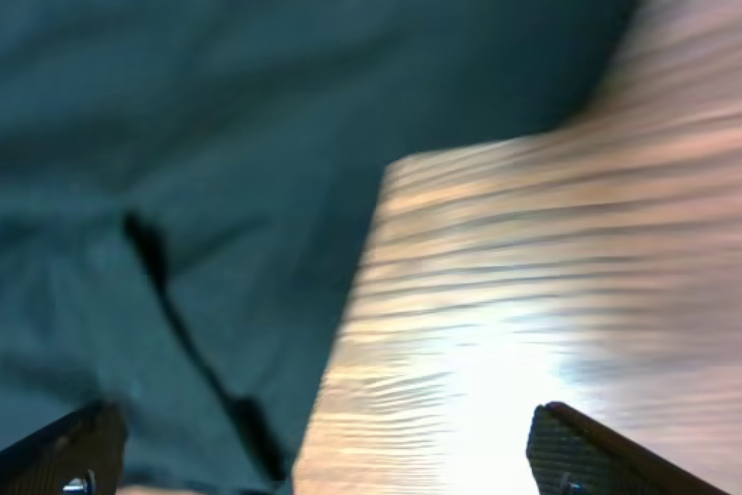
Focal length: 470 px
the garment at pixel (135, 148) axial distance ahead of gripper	12cm
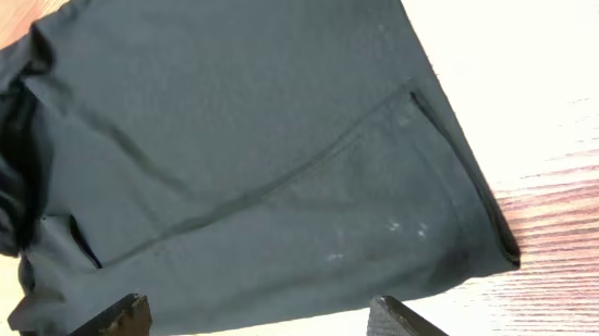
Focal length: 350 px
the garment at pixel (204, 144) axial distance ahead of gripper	22cm
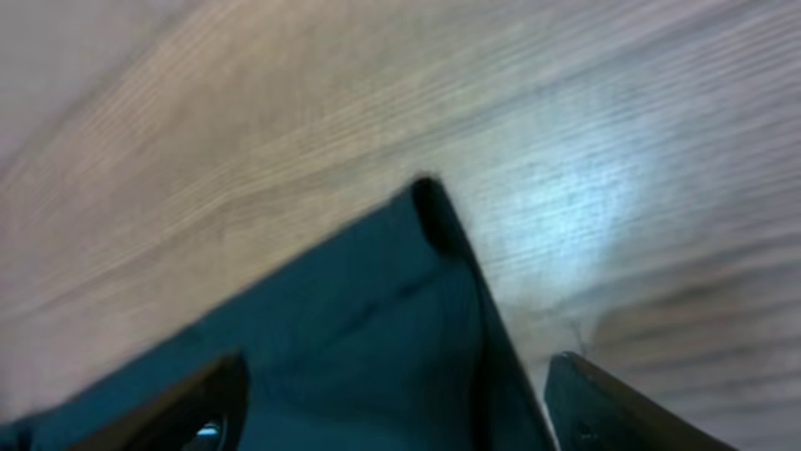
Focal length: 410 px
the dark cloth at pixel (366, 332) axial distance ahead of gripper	10cm
